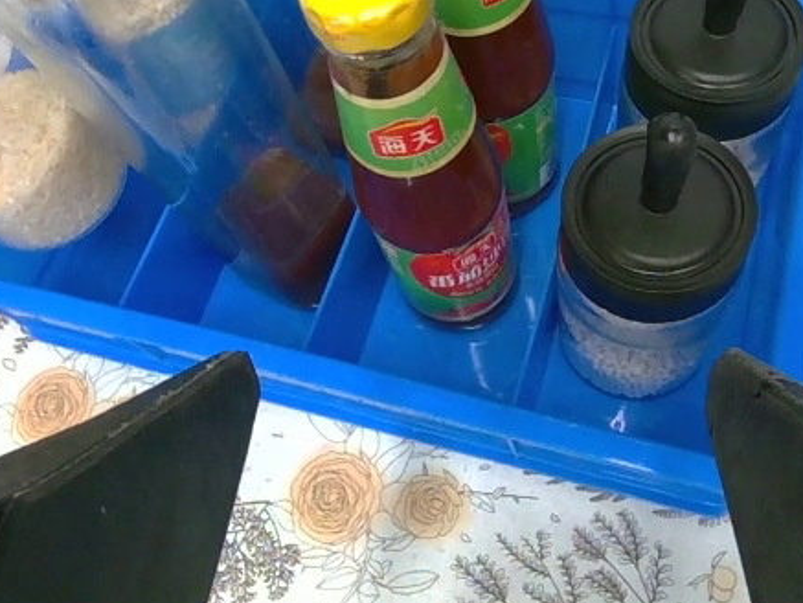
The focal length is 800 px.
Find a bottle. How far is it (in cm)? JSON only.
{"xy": [423, 153], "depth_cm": 23.6}
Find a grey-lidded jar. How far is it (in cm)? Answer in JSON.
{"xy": [719, 22], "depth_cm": 26.3}
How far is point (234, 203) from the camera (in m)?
0.287
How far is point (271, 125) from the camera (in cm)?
27.5
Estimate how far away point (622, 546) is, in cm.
31.6
